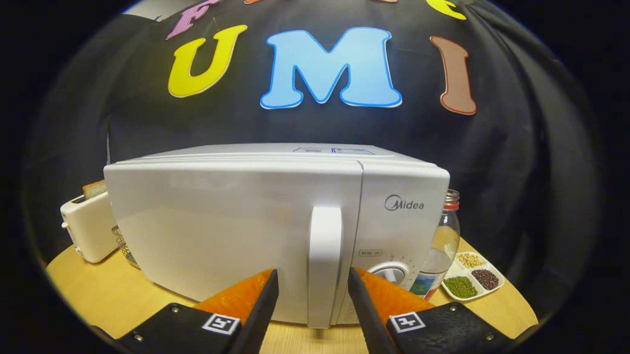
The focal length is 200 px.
Operator: In this picture, how far from the camera is the spot at <327, 73> (centimeters)? Tell me briefly.
Robot: It's 43.0 centimetres away.
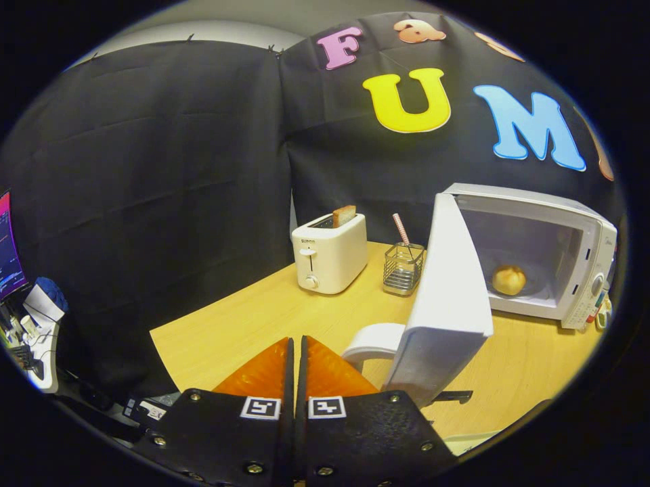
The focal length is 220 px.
Operator: In this picture, how far from the camera is the spot at <422, 241> (centimeters)? Tell me briefly.
Robot: It's 70.6 centimetres away.
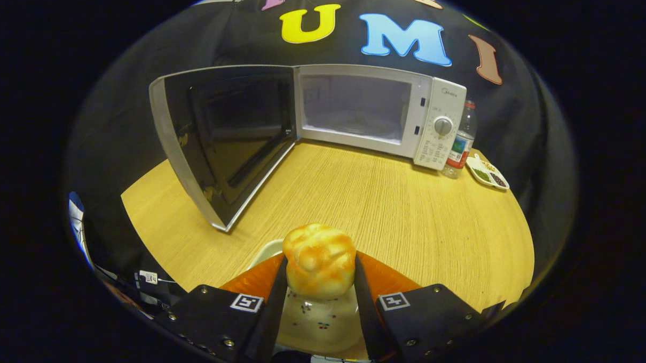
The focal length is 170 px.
Operator: In this picture, how far from the camera is the spot at <411, 155> (centimeters)? Tell me briefly.
Robot: It's 36.5 centimetres away.
